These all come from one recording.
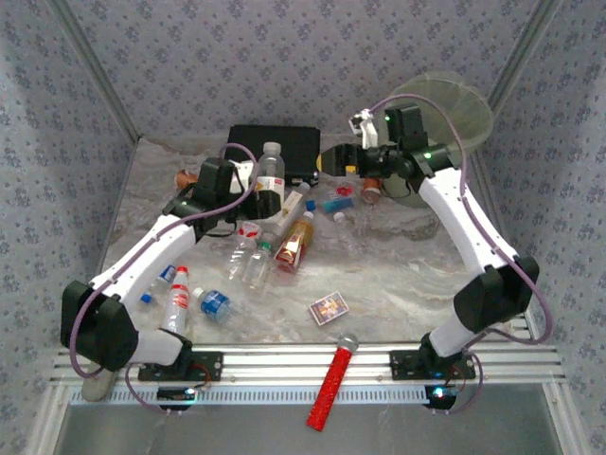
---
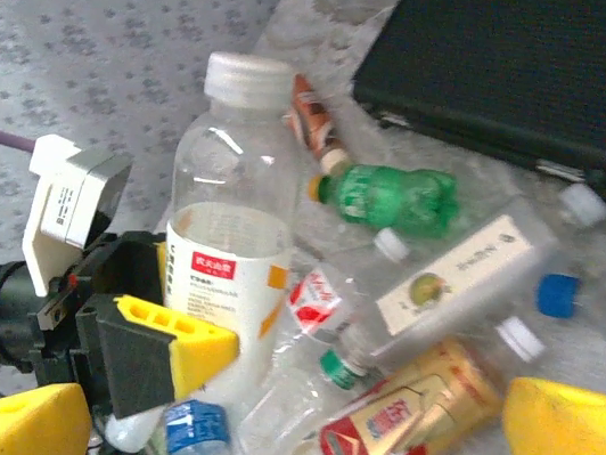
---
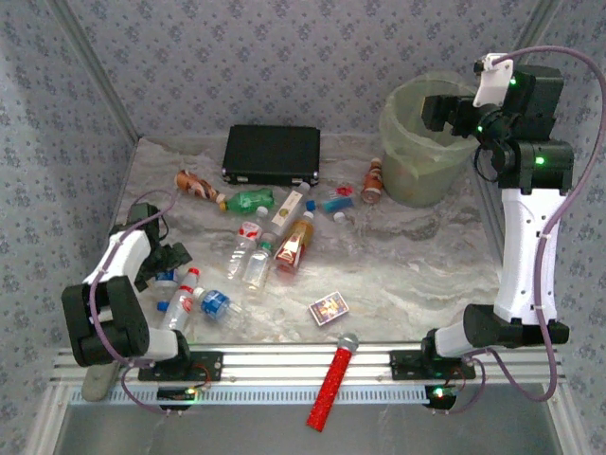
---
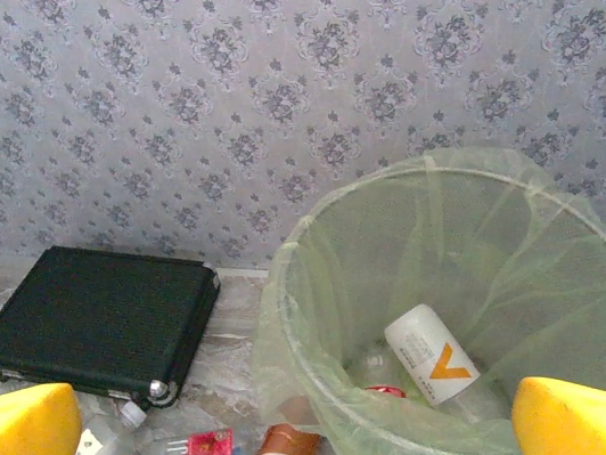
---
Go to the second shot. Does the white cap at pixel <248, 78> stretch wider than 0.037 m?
No.
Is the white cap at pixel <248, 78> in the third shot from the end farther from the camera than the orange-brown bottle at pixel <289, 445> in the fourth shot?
No.
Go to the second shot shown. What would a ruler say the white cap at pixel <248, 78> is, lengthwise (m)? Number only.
0.038
